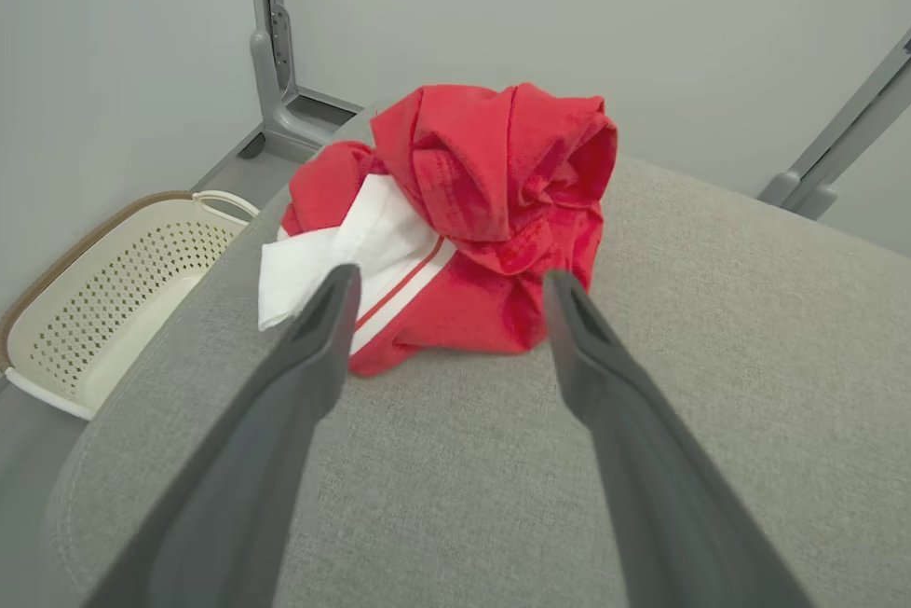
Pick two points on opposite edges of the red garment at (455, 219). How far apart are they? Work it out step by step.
Physical size ~ 15.6 cm
Edges: (435, 85), (475, 350)
Size in pixels = sqrt((475 - 435)**2 + (350 - 85)**2) = 268 px
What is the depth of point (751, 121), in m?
0.741
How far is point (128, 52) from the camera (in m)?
0.533
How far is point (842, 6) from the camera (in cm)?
59.8
